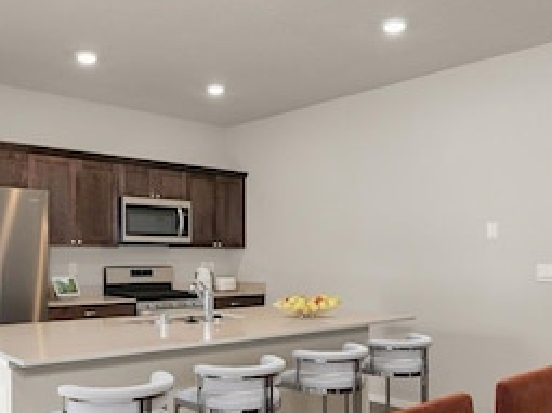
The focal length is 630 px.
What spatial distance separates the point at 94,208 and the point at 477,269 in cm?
332

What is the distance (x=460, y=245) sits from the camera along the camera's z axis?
485 centimetres

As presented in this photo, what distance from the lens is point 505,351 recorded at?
14.8 ft

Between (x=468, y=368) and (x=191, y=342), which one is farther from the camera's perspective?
(x=468, y=368)

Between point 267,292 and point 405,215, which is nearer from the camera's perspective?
point 405,215

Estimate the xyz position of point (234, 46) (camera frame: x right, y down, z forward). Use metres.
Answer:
(-0.29, -1.10, 4.50)

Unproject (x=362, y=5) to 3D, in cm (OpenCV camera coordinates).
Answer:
(50, -115, 379)

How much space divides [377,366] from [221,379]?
3.60 ft

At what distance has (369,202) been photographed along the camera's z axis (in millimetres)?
5527

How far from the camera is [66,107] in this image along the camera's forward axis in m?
5.94

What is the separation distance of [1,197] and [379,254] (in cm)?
304

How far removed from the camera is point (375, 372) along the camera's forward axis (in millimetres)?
3352

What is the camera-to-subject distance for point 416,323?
16.7ft

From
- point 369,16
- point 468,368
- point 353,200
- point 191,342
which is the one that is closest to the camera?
point 191,342

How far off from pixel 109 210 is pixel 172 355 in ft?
10.2

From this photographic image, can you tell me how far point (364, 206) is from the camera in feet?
18.2

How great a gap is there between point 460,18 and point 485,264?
1777mm

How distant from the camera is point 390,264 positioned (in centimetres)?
530

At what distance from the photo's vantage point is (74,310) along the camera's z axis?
198 inches

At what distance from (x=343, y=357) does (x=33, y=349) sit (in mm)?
1375

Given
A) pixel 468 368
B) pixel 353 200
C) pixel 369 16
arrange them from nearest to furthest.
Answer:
pixel 369 16 < pixel 468 368 < pixel 353 200

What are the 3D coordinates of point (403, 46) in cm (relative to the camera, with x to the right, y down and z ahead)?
(88, -109, 449)

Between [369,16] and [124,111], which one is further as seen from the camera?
[124,111]
